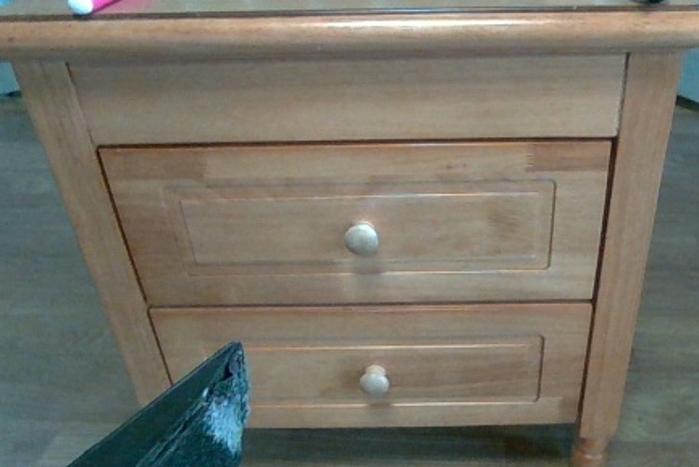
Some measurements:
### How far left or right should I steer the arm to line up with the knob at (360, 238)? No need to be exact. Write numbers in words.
seven centimetres to the left

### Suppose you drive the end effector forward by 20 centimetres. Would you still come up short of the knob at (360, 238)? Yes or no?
yes

